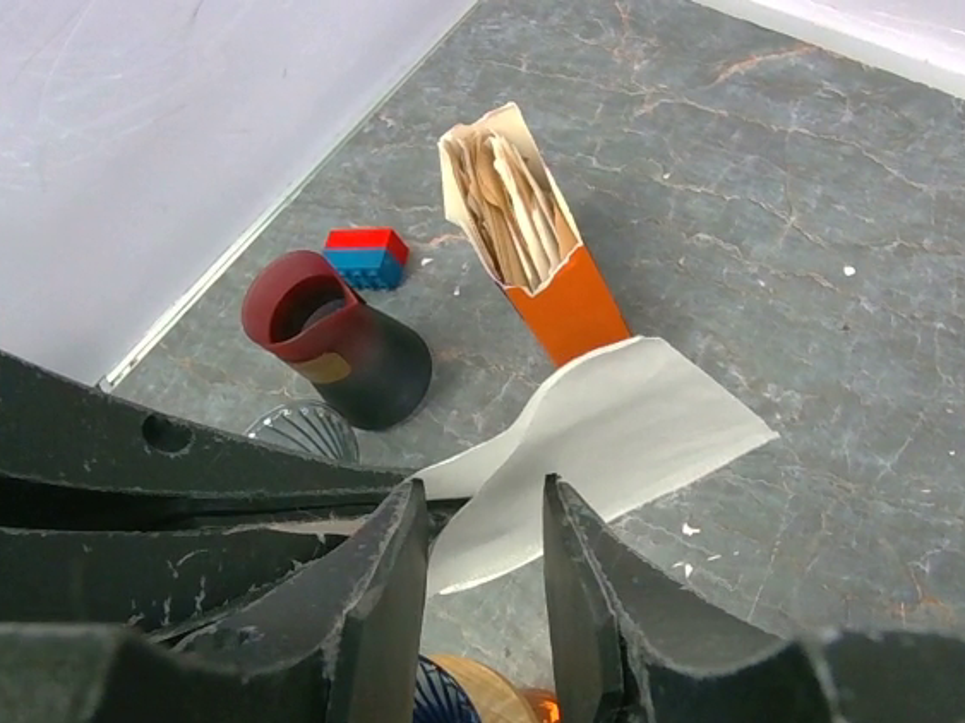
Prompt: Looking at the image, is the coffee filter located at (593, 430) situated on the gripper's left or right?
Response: right

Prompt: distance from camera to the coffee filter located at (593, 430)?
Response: 0.165 m

